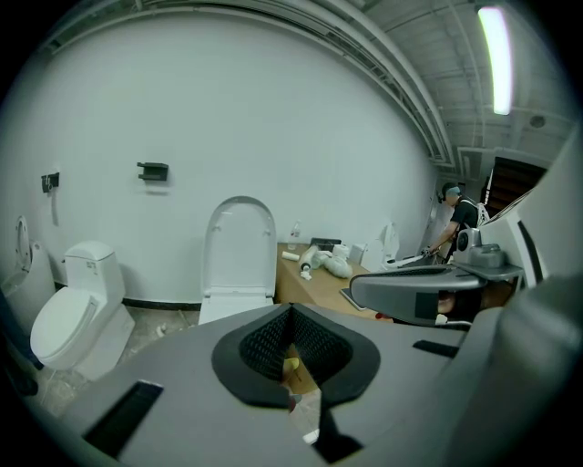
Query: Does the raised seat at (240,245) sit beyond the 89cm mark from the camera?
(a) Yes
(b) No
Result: (b) No
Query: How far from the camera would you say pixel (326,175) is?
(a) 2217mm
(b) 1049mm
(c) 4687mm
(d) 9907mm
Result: (b) 1049mm
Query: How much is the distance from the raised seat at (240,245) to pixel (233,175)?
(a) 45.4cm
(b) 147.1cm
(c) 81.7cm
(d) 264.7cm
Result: (a) 45.4cm
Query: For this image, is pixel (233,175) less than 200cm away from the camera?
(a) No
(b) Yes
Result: (b) Yes
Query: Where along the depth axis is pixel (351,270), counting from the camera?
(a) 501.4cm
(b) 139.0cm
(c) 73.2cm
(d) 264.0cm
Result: (c) 73.2cm
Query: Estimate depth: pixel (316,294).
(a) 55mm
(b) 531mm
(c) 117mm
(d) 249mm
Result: (b) 531mm
